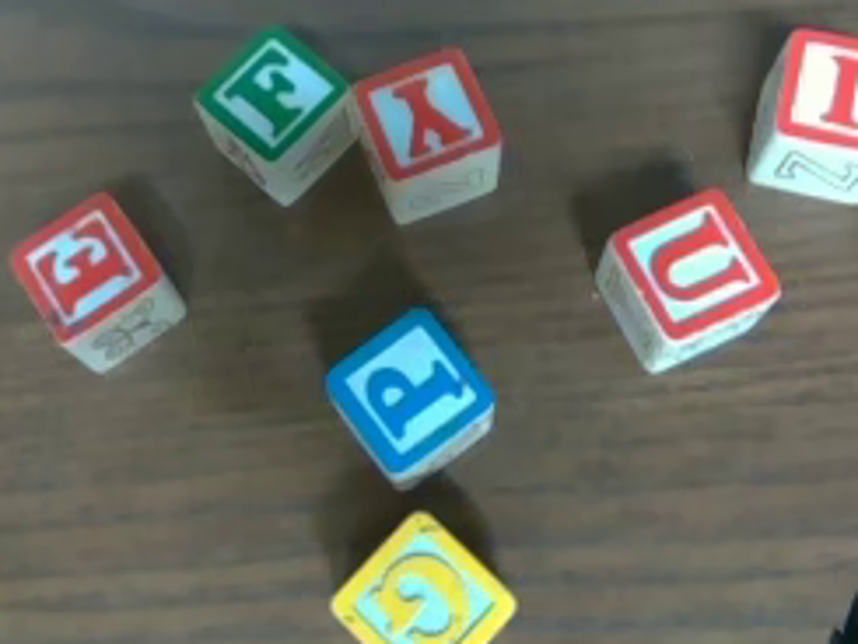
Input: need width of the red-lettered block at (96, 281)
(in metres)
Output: ~0.029 metres
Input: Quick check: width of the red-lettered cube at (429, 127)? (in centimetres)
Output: ~3.2 centimetres
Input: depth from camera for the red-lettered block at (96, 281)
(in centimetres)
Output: ~28.0 centimetres
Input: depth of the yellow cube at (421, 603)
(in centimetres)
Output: ~24.7 centimetres
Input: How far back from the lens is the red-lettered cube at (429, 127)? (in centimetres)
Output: ~28.5 centimetres
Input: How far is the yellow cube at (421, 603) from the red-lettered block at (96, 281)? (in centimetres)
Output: ~10.9 centimetres
